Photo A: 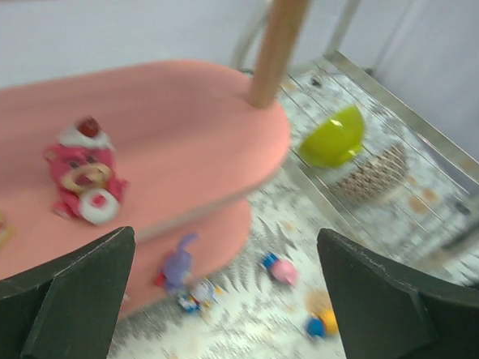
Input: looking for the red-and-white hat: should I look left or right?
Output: Left
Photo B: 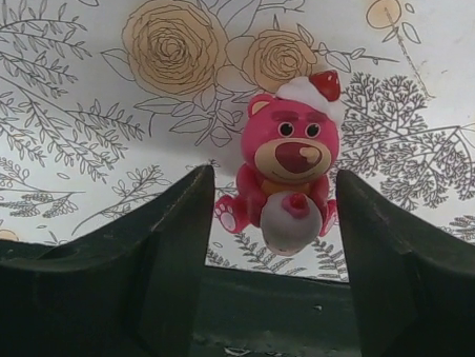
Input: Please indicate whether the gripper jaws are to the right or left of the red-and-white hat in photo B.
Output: Left
